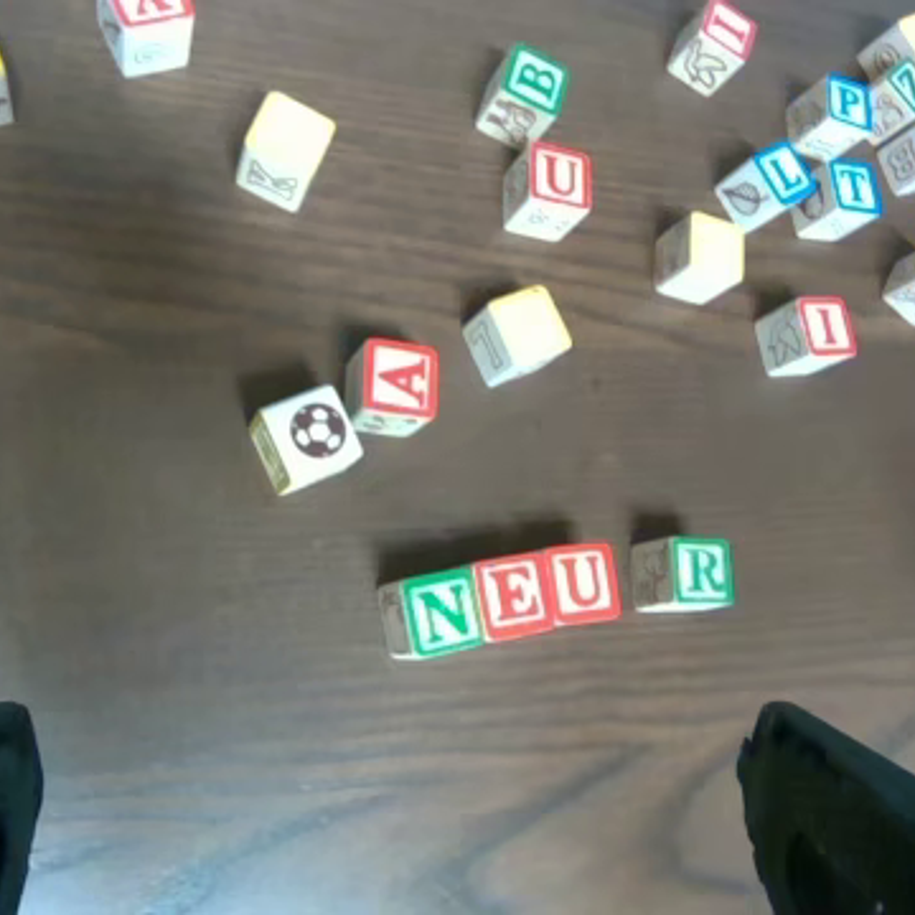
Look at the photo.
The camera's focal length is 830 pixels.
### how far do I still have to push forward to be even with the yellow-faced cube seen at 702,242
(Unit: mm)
321mm

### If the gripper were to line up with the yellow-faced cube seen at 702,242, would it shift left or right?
Right

